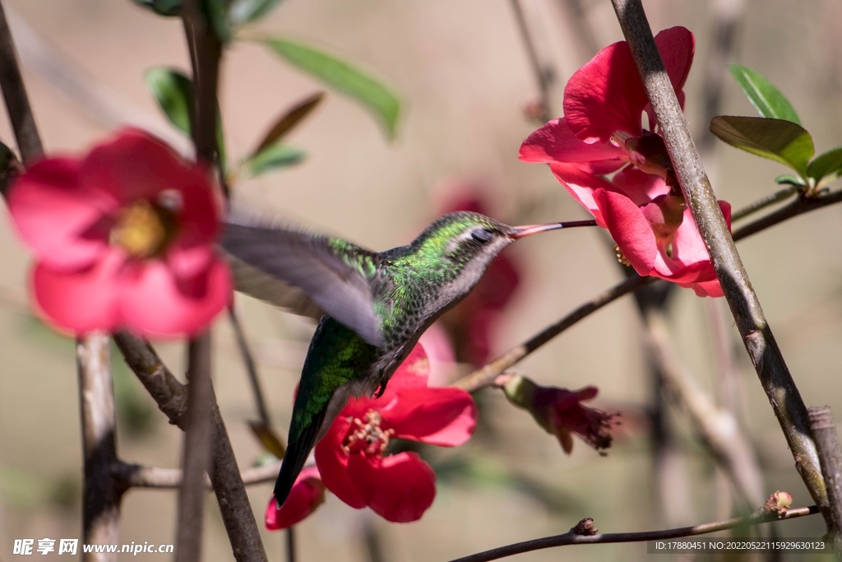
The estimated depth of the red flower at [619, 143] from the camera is 236 mm.
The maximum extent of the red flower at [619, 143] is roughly 51 mm.
